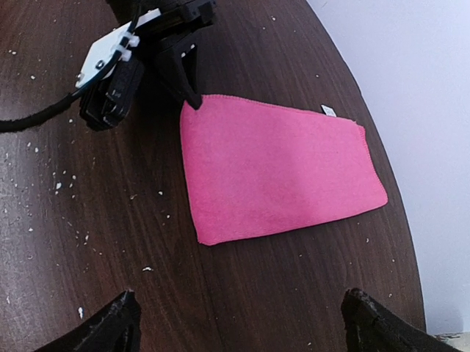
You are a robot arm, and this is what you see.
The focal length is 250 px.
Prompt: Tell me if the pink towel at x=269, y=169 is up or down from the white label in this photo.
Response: Down

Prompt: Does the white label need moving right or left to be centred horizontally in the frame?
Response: Left

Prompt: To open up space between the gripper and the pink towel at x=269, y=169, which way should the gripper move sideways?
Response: Left

